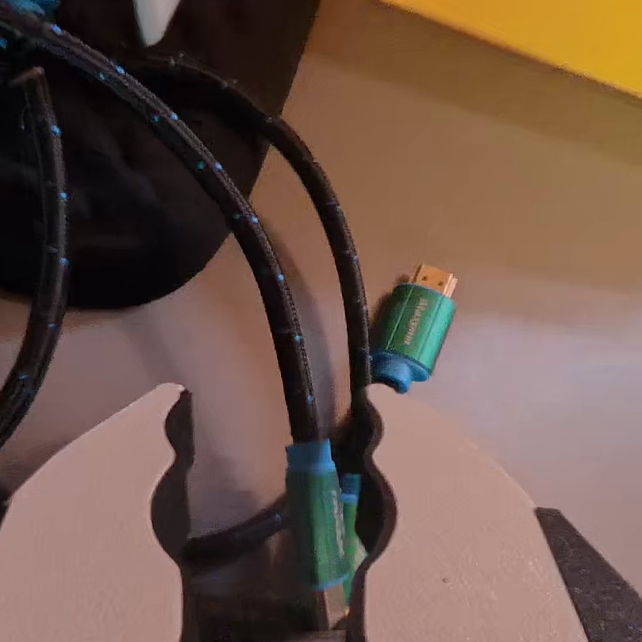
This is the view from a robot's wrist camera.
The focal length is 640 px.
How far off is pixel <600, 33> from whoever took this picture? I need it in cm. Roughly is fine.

26

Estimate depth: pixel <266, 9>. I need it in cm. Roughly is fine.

20

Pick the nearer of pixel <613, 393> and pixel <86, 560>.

pixel <86, 560>

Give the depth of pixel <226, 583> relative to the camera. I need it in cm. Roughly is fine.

15

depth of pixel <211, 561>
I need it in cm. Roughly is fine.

15

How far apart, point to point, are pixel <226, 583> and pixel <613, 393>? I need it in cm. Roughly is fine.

15

